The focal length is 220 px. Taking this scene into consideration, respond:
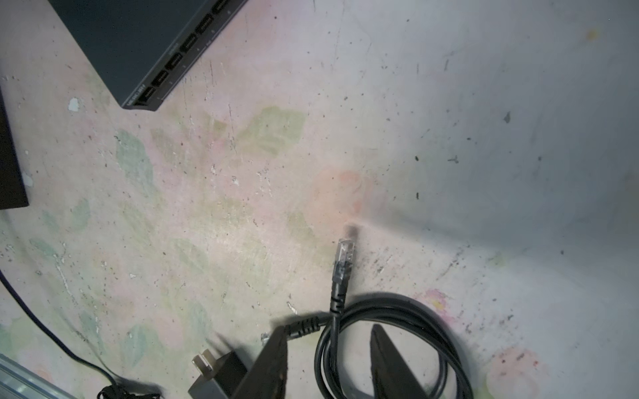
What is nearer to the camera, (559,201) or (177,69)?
(559,201)

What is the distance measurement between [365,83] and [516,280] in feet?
0.469

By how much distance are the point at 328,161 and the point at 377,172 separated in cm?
3.2

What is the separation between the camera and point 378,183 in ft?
0.465

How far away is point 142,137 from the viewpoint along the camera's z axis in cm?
17.0

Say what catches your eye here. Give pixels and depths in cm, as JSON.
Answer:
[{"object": "switch", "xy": [114, 37], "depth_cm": 13.2}, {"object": "ports", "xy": [173, 64], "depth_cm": 13.8}]

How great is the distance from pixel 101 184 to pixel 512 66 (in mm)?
297

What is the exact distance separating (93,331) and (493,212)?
365mm

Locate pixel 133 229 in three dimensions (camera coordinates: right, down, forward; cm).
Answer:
(-16.2, 1.6, 19.0)

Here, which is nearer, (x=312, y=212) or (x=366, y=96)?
(x=366, y=96)

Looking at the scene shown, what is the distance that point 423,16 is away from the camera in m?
0.120

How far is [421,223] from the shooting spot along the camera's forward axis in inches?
5.56

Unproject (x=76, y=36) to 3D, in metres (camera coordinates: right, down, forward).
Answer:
(-0.151, -0.098, 0.137)

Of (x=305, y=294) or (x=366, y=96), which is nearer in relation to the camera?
(x=366, y=96)

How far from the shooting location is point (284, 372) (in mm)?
86

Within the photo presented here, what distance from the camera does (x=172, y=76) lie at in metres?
0.147

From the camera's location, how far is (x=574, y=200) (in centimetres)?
12.2

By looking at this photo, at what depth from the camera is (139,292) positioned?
0.666 ft
